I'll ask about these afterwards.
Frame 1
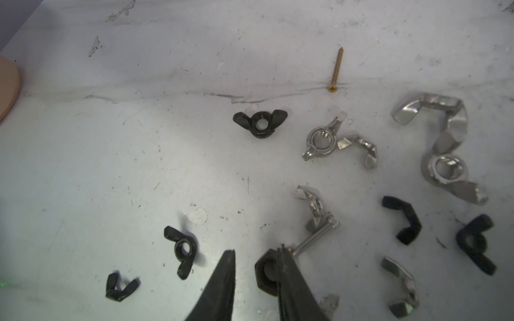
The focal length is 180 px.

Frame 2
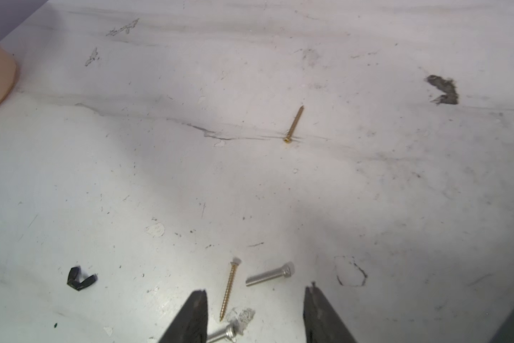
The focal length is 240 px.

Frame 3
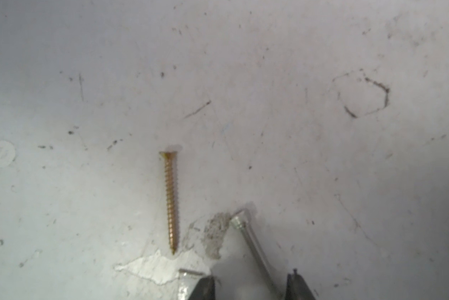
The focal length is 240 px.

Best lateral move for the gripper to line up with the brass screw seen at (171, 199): left.
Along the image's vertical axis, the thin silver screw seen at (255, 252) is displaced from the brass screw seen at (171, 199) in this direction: down.
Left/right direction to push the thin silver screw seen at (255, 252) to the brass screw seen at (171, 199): left.
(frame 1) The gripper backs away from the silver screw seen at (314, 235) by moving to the left.
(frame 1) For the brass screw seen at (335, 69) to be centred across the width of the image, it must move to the left.
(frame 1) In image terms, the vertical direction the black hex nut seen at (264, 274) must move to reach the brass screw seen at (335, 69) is up.
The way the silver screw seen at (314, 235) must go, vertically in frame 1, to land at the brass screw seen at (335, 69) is up.
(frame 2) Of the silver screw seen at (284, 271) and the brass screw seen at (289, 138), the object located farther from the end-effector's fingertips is the brass screw.
